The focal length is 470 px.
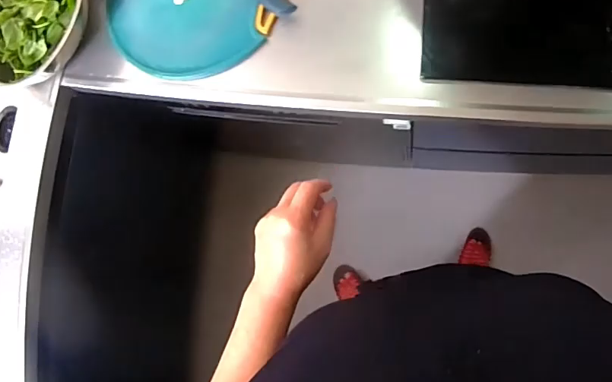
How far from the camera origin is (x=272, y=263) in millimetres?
466

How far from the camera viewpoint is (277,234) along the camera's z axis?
47.3 centimetres

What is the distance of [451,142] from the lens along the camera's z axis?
1.061 meters

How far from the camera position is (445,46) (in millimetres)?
632

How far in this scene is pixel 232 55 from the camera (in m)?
0.673

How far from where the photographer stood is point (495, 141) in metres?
0.975

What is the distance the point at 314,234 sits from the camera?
1.576 ft
